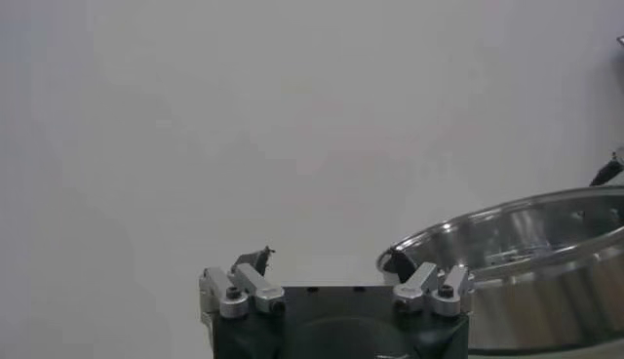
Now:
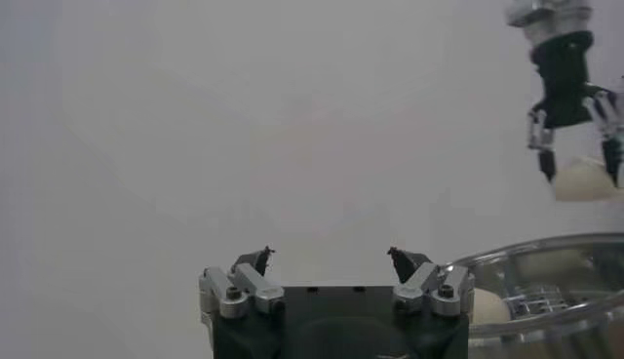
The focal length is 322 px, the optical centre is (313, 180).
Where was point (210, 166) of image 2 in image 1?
[205, 132]
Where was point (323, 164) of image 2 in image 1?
[319, 129]
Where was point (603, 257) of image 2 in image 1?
[590, 209]
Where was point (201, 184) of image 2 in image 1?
[197, 151]
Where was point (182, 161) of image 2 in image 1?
[177, 128]
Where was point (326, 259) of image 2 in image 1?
[323, 222]
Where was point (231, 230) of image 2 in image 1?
[229, 196]
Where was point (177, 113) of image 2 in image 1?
[170, 79]
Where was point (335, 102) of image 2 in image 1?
[331, 66]
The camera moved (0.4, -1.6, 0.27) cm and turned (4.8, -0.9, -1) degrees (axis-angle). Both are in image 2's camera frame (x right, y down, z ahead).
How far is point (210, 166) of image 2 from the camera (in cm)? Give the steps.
Same point in image 1: (205, 132)
Lens distortion: small
Corrected for the turn = (205, 132) rotated by (-4.8, 0.9, 1) degrees = (212, 158)
Disparity in y = 158 - 166 = -8 px, too small to triangulate
Depth by eye ≈ 62.8 cm
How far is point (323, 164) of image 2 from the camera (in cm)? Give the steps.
Same point in image 1: (319, 129)
Lens distortion: small
Corrected for the turn = (319, 129) rotated by (-4.8, 0.9, 1) degrees = (325, 156)
Disparity in y = 156 - 164 = -8 px, too small to triangulate
Depth by eye ≈ 66.9 cm
